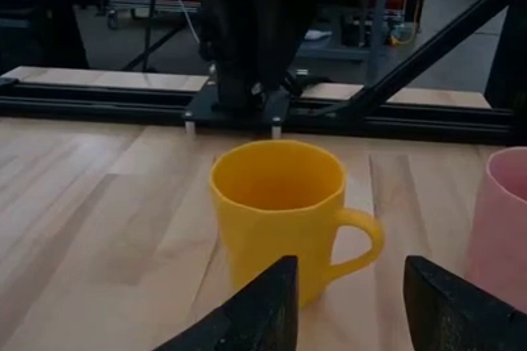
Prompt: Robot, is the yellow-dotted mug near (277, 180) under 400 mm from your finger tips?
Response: yes

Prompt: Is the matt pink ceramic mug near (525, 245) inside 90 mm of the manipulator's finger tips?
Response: no

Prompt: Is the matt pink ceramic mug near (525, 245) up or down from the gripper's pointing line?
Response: down

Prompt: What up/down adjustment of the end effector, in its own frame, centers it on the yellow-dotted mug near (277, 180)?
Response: 34 mm down

